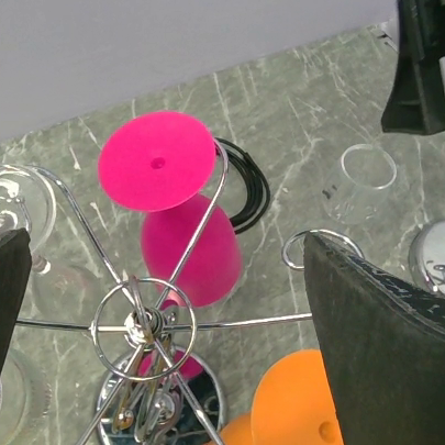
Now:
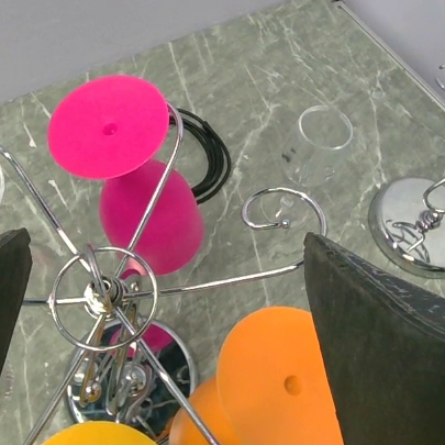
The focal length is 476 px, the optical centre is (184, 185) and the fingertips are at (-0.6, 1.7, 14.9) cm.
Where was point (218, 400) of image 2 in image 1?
[251, 438]
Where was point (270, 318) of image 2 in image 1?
[306, 360]
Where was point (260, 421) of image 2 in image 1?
out of view
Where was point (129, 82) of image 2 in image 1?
[178, 119]
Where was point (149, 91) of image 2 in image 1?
[198, 129]
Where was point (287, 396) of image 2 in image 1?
[321, 441]
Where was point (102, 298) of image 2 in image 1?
[144, 329]
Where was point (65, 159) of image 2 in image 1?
[113, 190]
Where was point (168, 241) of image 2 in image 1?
[206, 273]
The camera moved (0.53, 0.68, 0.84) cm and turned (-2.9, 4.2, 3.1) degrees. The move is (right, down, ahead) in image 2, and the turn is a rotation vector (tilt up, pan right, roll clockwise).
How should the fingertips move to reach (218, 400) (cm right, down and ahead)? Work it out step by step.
Same point in image 1: (251, 438)
Lens distortion: small
With the camera's turn undone = (251, 438) rotated by (2.9, -4.2, -3.1) degrees = (227, 403)
Disparity in x = 227 - 218 = 9 px, too small to triangulate
Depth: about 22.2 cm
Right of the camera = (x - centre x) * depth / focal length = (218 - 184) * 22.2 / 476 = 1.6 cm
Down from the camera = (y - centre y) * depth / focal length = (400 - 185) * 22.2 / 476 = 10.0 cm
From the fingertips = (right, down, depth) - fingertips = (1.6, 10.0, 22.2) - (-0.6, 1.7, 14.9) = (2.2, 8.3, 7.3) cm
Between the fingers? no
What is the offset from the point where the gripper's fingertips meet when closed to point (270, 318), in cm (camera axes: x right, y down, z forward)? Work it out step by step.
Same point in image 1: (306, 360)
Lens distortion: small
With the camera's turn undone = (306, 360) rotated by (2.9, -4.2, -3.1) degrees = (276, 325)
Disparity in y = 325 - 318 = 7 px, too small to triangulate
Depth: about 23.9 cm
Right of the camera = (x - centre x) * depth / focal length = (270 - 184) * 23.9 / 476 = 4.3 cm
Down from the camera = (y - centre y) * depth / focal length = (318 - 185) * 23.9 / 476 = 6.7 cm
From the fingertips = (right, down, depth) - fingertips = (4.3, 6.7, 23.9) - (-0.6, 1.7, 14.9) = (4.9, 5.0, 9.0) cm
Between the fingers? no
